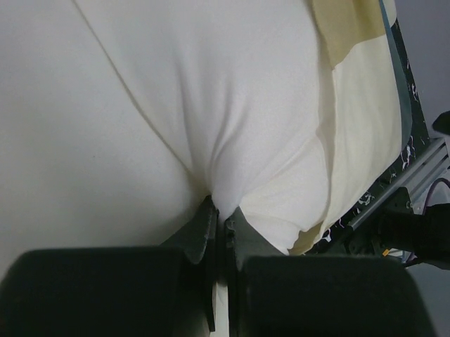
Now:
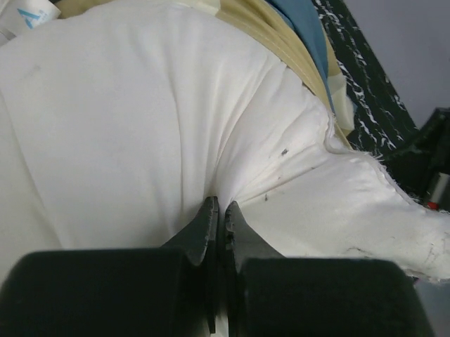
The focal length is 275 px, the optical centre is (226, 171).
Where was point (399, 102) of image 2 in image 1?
[414, 91]
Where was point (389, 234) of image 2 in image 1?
out of view
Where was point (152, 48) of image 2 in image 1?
out of view
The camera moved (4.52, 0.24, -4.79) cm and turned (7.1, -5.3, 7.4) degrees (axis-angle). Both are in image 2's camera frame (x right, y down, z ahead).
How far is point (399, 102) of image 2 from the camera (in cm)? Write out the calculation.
Same point in image 1: (414, 91)
Lens distortion: small
With the camera's turn undone = (414, 91) rotated by (-7.1, 5.3, -7.4) degrees = (436, 97)
Shift in x = 436 - 399 = 37 px
Pixels from centre = 436 - 226 = 210 px
Depth = (focal length · move right - pixels from centre · move ahead) / shift = (275 · 4.52 - 210 · (-4.79)) / 37 = (1243 - (-1005.9)) / 37 = 2248.9 / 37 = 60.8 cm
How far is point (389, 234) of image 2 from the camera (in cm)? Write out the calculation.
Same point in image 1: out of view, so can't triangulate
Depth by eye ≈ 15.1 cm
